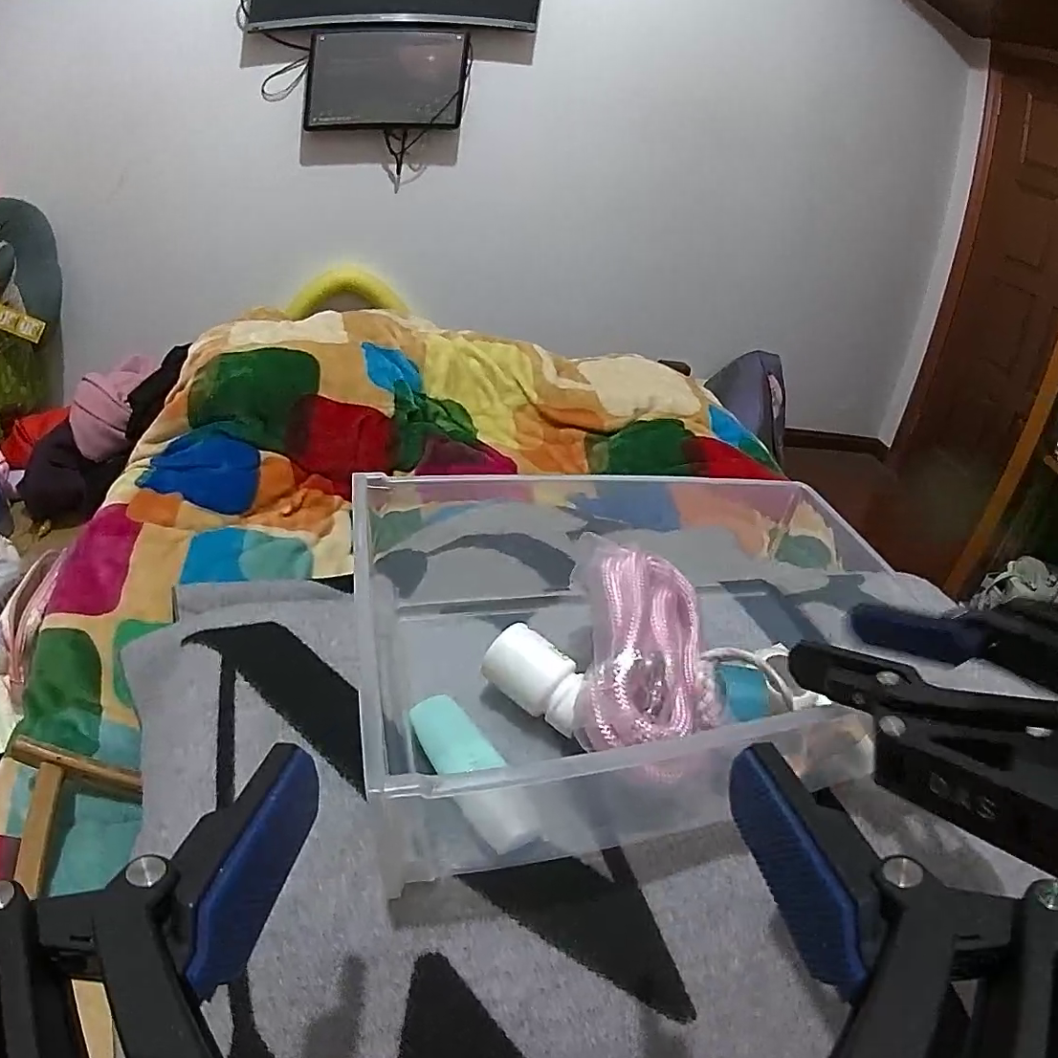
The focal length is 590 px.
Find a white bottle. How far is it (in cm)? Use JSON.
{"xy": [530, 665], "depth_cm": 23.9}
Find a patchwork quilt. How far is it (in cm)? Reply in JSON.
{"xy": [383, 424], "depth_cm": 68.6}
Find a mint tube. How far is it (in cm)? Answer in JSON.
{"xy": [452, 735], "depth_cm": 22.4}
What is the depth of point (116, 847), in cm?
28.1
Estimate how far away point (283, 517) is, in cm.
58.3
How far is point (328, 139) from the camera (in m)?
1.11
